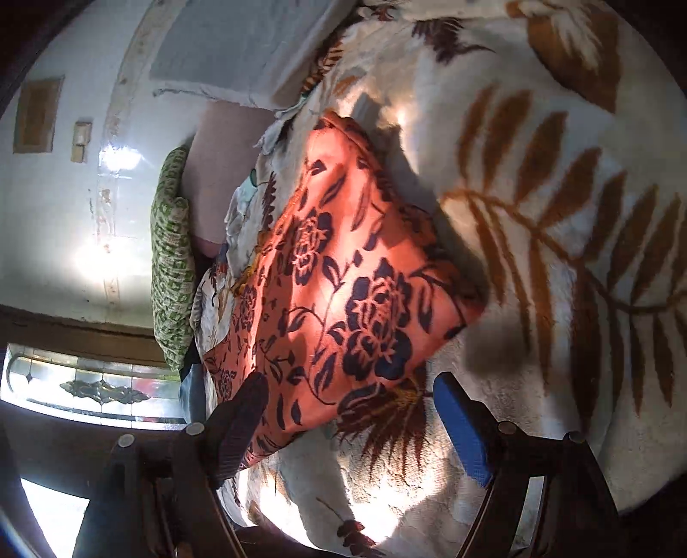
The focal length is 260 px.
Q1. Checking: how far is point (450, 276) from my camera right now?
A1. It's 4.4 inches away.

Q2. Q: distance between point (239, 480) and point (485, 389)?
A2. 20.2 inches

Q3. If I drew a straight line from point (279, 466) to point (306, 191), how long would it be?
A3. About 12.5 inches.

